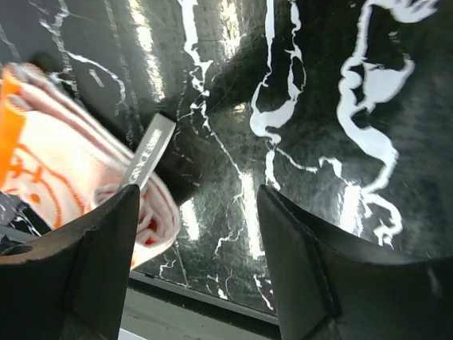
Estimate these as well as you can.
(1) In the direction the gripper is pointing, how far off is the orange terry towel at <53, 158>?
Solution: about 54 mm
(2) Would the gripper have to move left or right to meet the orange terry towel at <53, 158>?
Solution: left
